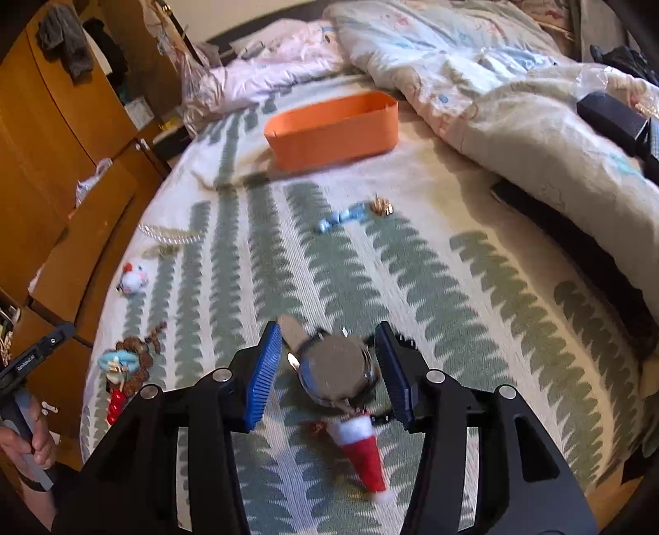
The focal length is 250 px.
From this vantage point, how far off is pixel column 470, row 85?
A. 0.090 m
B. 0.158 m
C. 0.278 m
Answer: C
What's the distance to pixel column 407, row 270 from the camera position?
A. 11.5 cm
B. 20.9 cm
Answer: B
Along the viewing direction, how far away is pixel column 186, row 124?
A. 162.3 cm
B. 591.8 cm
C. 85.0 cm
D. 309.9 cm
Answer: C
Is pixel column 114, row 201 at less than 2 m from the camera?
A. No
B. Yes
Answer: B
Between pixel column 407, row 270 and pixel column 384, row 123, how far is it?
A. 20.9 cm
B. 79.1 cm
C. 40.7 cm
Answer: A
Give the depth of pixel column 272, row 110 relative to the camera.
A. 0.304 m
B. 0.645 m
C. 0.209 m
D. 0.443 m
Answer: B
